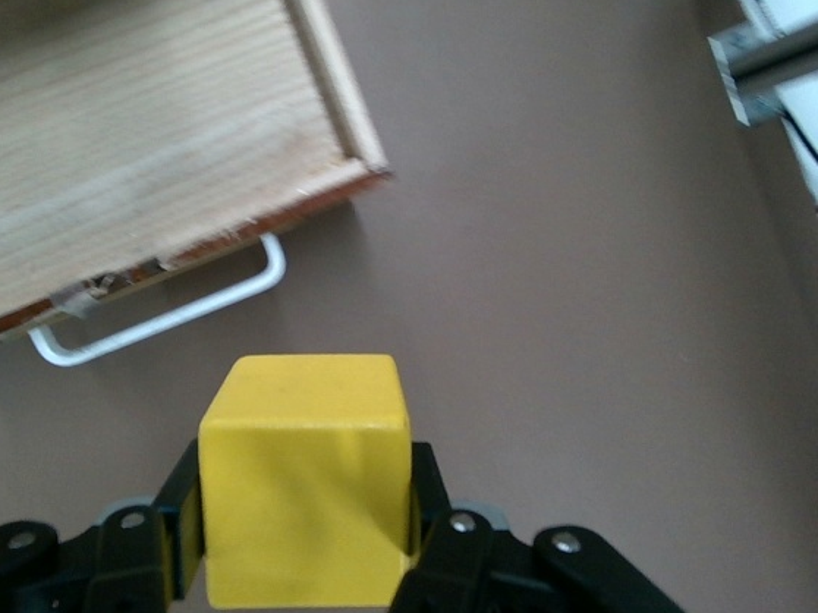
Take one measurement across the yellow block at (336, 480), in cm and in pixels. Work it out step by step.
Physical size ≈ 5.1 cm
Edge pixels: (203, 482), (410, 479)
Size in pixels = √((410 - 203)² + (482 - 479)²) = 207 px
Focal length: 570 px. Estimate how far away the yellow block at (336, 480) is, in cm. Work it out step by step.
Depth = focal length · physical size / size in pixels = 570 · 5.1 / 207 = 14.0 cm
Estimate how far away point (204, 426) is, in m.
0.139
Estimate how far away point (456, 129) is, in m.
0.500
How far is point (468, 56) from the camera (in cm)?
49.7
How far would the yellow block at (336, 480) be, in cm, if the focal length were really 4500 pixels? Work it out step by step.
Depth = focal length · physical size / size in pixels = 4500 · 5.1 / 207 = 110.9 cm
